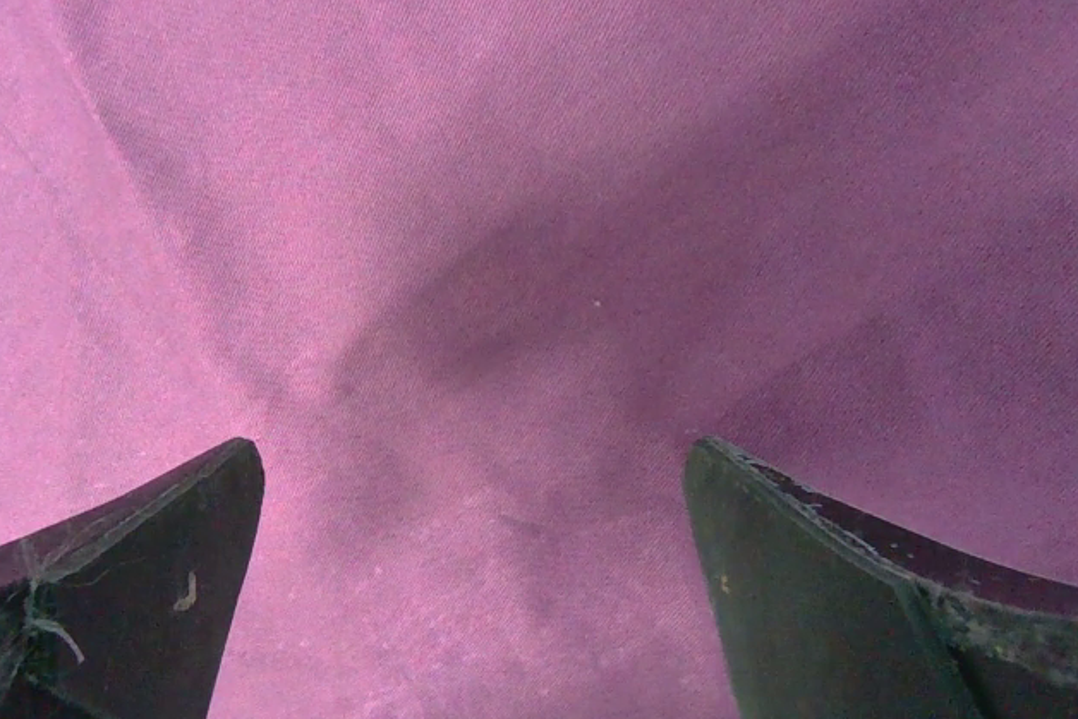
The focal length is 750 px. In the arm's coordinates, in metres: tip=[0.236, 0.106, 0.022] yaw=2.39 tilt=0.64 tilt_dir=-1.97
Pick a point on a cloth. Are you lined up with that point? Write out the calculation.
Cloth: at (471, 217)
Where the gripper would land, going straight down: (492, 422)
Error right in the picture ≈ -0.004 m
Error up in the picture ≈ 0.045 m
Picture right, in the arm's axes = (cos(yaw), sin(yaw)) = (cos(2.39), sin(2.39)) = (-0.731, 0.683)
Picture up, in the arm's axes = (-sin(yaw), cos(yaw)) = (-0.683, -0.731)
Move = error right · picture right + error up · picture up = -0.004 · (-0.731, 0.683) + 0.045 · (-0.683, -0.731) = (-0.028, -0.036) m
New position = tip + move = (0.236, 0.106) + (-0.028, -0.036) = (0.208, 0.070) m
Length of the move = √((-0.028)² + (-0.036)²) = 0.046 m
Lined up (within 0.02 m)? 0.046 ≥ 0.02, so no
